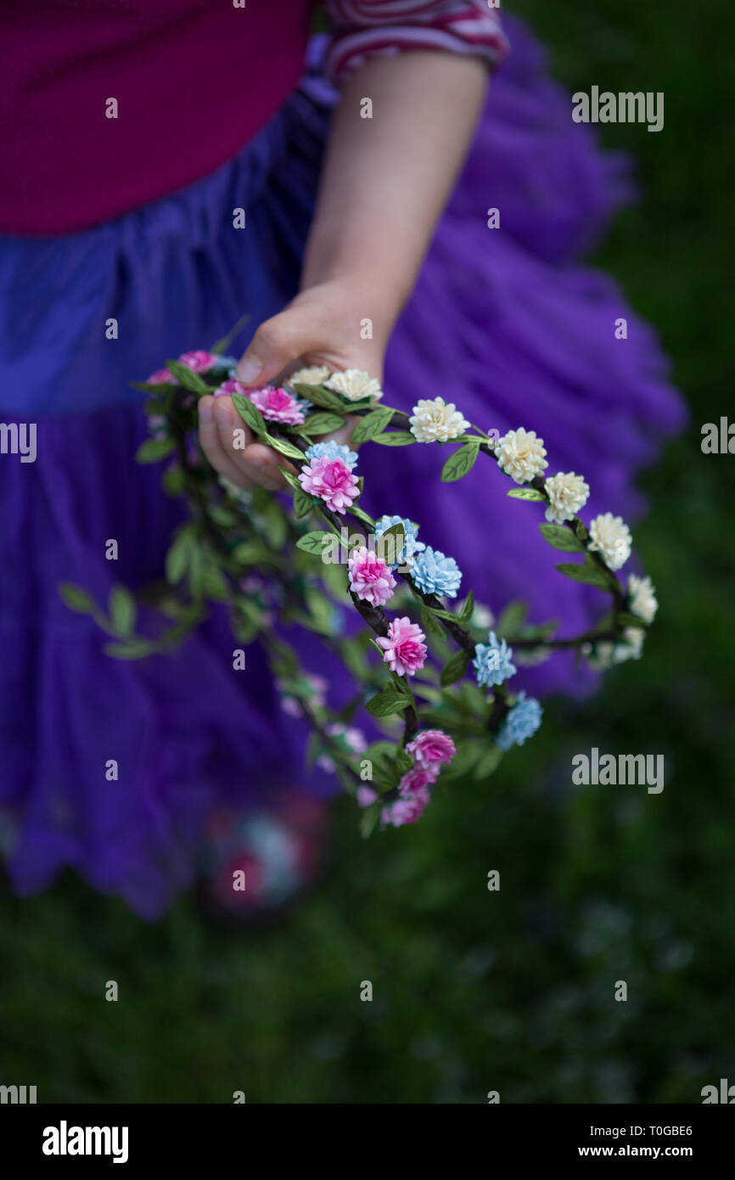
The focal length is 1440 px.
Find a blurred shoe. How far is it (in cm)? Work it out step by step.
Position in the image: (260, 861)
Edge pixels: (206, 913), (320, 801)
Span in pixels = √((320 - 206)² + (913 - 801)²) = 160 px
Real span ≈ 7.5 cm
Depth = focal length × real span / span in pixels = 1440 × 7.5 / 160 = 67.5 cm
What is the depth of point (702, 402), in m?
0.85
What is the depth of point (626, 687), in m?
0.74
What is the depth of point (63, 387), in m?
0.48
